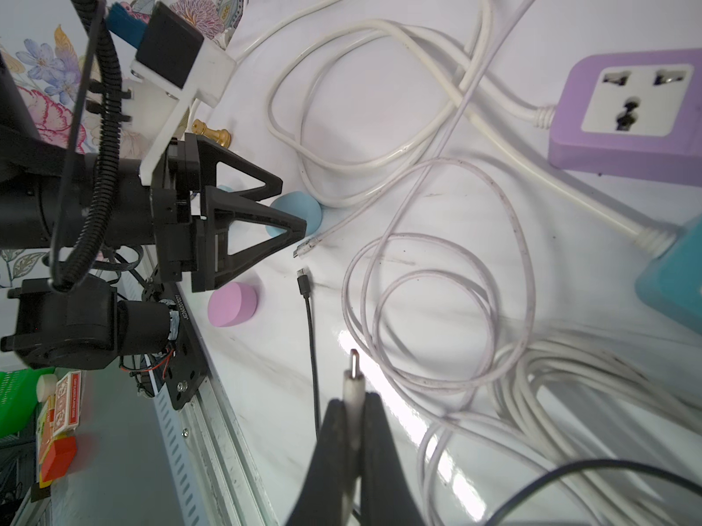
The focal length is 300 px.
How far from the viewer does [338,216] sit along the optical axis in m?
0.273

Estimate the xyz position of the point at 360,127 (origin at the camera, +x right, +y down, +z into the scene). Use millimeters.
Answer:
(9, -120, 275)

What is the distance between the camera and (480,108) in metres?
0.214

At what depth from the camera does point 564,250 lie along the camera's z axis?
0.577 feet

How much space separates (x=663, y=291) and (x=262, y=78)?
431mm

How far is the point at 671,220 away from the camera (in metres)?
0.155

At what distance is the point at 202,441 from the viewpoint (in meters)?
0.331

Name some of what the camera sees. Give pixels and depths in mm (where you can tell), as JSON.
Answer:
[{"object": "white USB plug", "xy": [306, 248]}, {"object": "white charging plug", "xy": [352, 380], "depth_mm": 87}, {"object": "headset", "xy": [297, 211]}, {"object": "purple power strip", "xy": [660, 119], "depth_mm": 140}]

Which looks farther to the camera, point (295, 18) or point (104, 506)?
point (104, 506)

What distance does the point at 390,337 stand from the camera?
8.93 inches

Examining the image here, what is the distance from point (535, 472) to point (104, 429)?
60.0 cm

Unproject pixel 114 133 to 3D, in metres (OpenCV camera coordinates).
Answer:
(-0.131, -0.067, 0.156)

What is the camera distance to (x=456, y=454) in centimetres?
19.0

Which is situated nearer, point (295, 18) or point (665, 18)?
point (665, 18)

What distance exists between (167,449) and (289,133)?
0.389 metres

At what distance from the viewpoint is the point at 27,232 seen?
0.522ft

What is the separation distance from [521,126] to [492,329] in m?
0.127
